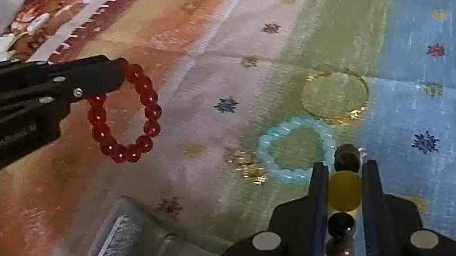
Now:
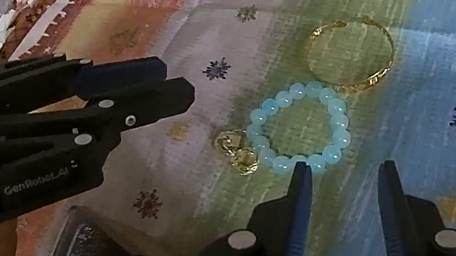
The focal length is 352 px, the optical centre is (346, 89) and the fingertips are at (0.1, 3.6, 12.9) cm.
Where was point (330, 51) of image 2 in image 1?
[319, 94]
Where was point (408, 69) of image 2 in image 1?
[379, 107]
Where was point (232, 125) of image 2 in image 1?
[242, 147]
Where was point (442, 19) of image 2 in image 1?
[404, 71]
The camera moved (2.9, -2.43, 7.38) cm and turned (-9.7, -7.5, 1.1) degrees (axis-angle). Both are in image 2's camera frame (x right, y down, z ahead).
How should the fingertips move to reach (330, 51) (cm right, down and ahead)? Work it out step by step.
Match in image 1: (319, 94)
Lens distortion: small
Without the rotation = (319, 94) rotated by (9.7, 7.5, -1.1) degrees = (365, 34)
Parallax in x = 365 - 330 = 35 px
Pixels from centre = 365 - 346 = 19 px
Depth = (focal length * move right - pixels from centre * move ahead) / parallax = (352 * 2.9 - 19 * 7.38) / 35 = (1020.8 - 140.22) / 35 = 880.58 / 35 = 25.2 cm
Right of the camera = (x - centre x) * depth / focal length = (330 - 346) * 25.2 / 352 = -1.1 cm
Down from the camera = (y - centre y) * depth / focal length = (51 - 89) * 25.2 / 352 = -2.7 cm
Offset = (right, down, depth) - fingertips = (-1.1, -2.7, 25.2) - (0.1, 3.6, 12.9) = (-1.2, -6.3, 12.3) cm
Between the fingers? no
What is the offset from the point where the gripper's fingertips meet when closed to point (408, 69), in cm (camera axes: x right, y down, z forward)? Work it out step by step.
Match in image 1: (379, 107)
Lens distortion: small
Without the rotation = (379, 107) rotated by (9.7, 7.5, -1.1) degrees = (427, 46)
Parallax in y = 46 - 69 = -23 px
Pixels from centre = 46 - 89 = -43 px
Depth = (focal length * move down - pixels from centre * move ahead) / parallax = (352 * (-2.43) - (-43) * 7.38) / (-23) = (-855.36 - (-317.34)) / (-23) = -538.02 / (-23) = 23.4 cm
Right of the camera = (x - centre x) * depth / focal length = (408 - 346) * 23.4 / 352 = 4.1 cm
Down from the camera = (y - centre y) * depth / focal length = (69 - 89) * 23.4 / 352 = -1.3 cm
Offset = (right, down, depth) - fingertips = (4.1, -1.3, 23.4) - (0.1, 3.6, 12.9) = (4.0, -4.9, 10.5) cm
Between the fingers? no
